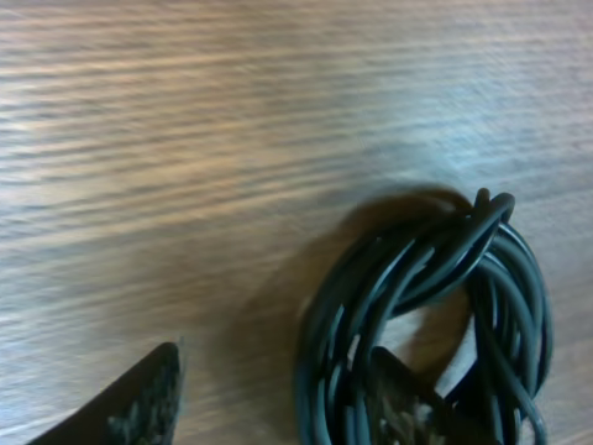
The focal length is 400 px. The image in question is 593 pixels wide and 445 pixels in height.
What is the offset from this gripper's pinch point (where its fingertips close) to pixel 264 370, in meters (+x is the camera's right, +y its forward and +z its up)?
(-0.004, 0.026, -0.011)

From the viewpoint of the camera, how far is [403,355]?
0.455 ft

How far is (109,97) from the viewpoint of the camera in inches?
3.61

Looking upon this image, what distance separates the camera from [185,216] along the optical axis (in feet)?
0.340

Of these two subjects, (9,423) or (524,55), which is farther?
(524,55)

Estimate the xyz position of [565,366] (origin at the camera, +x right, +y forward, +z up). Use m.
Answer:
(0.111, 0.170, -0.060)

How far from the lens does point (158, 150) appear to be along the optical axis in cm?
9.8

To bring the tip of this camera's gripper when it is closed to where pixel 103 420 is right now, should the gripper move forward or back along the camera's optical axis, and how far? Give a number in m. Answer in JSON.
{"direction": "back", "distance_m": 0.038}

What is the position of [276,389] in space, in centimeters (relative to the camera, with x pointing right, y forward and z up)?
(-0.7, 12.4, -5.2)

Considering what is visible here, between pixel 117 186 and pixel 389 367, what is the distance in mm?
75

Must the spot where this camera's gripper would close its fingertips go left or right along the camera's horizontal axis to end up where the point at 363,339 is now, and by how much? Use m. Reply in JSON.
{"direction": "right", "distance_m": 0.024}

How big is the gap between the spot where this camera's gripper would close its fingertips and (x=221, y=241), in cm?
3.5

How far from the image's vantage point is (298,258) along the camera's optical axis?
0.117 metres

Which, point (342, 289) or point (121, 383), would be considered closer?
point (121, 383)

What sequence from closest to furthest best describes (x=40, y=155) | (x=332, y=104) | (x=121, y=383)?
(x=121, y=383) → (x=40, y=155) → (x=332, y=104)

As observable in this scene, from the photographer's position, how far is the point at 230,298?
0.370ft

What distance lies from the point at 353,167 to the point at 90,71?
0.236ft

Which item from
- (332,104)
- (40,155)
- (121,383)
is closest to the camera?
(121,383)

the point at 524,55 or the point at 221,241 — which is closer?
the point at 221,241

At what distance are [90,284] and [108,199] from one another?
0.022 meters

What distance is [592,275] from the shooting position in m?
0.163

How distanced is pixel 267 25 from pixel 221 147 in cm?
3.3

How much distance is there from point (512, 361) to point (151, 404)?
11.3 cm

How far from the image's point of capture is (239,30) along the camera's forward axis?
99 mm

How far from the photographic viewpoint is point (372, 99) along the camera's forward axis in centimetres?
11.5

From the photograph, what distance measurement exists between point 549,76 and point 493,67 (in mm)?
24

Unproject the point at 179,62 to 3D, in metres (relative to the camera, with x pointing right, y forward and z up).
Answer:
(-0.028, 0.096, 0.039)
